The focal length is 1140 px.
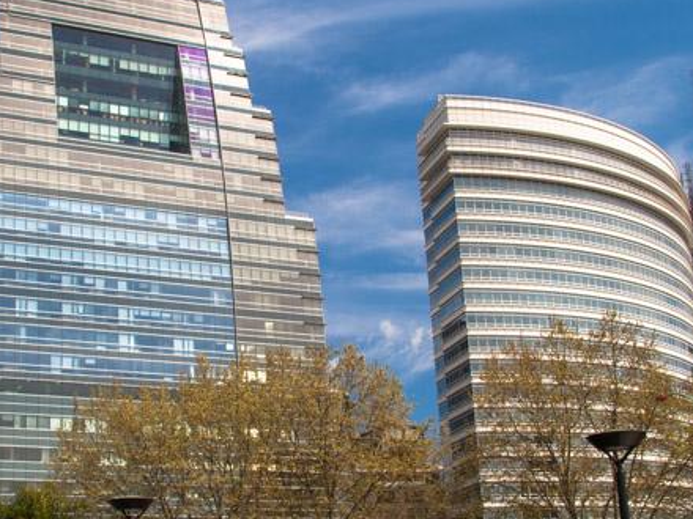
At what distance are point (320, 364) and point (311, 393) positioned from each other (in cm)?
293

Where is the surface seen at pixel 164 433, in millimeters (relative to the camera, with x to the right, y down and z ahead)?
(-7896, 7563, 48745)

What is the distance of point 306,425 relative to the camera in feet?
167

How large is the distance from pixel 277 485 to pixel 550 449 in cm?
1205

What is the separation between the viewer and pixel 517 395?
168 ft

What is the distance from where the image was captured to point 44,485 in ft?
202

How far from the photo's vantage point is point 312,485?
168 ft

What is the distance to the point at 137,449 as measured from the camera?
4902 centimetres

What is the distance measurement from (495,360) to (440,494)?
6.82 metres

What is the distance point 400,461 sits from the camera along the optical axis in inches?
1978

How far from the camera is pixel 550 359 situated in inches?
2068

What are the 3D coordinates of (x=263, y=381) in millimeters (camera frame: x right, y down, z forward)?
(-3852, 5673, 52555)

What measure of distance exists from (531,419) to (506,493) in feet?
22.5

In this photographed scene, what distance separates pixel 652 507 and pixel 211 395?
20330mm

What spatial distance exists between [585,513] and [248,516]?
15.6 meters

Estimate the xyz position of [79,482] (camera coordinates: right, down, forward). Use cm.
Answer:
(-1189, 995, 4970)

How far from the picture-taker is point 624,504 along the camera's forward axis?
17924 millimetres

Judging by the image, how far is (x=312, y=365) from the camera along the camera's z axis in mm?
52906
